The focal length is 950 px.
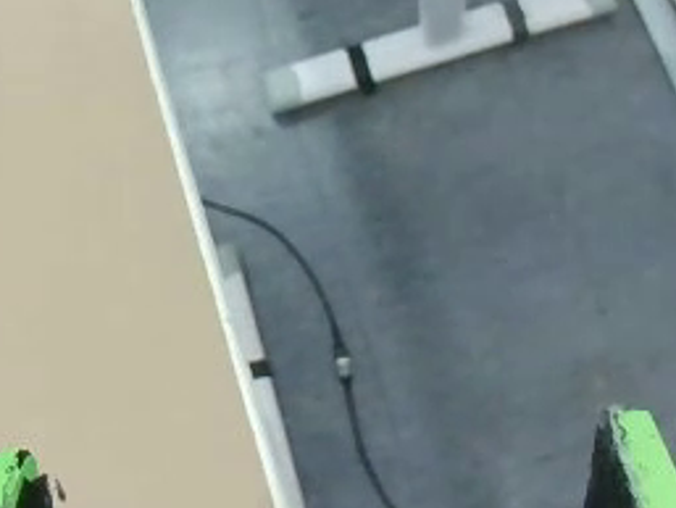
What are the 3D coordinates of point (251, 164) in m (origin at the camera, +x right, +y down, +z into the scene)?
(-0.121, -0.126, 1.325)

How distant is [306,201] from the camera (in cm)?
131.1

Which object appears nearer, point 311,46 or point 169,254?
point 169,254

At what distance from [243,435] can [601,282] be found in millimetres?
1008

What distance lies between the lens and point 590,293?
49.99 inches

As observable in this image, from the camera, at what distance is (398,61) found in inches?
53.44

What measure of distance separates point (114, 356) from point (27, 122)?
105 millimetres

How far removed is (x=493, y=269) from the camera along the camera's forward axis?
4.198ft

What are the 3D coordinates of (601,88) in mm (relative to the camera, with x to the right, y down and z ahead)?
(387, -235, 1332)

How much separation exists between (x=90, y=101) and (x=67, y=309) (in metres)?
0.086

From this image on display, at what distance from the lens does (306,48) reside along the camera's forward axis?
1376 mm

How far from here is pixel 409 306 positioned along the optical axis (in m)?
1.273

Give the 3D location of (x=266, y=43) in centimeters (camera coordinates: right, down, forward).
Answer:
(-10.2, -31.2, 137.7)

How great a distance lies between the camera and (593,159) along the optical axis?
4.293ft

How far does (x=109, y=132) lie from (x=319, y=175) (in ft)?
3.119

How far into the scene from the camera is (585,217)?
129.3 cm

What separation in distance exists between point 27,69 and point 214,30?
104.1 cm

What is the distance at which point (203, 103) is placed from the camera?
1351 mm

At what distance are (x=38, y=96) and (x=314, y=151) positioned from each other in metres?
0.958

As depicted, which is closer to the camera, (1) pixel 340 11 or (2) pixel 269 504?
(2) pixel 269 504

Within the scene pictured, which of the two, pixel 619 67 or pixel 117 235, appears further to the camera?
pixel 619 67
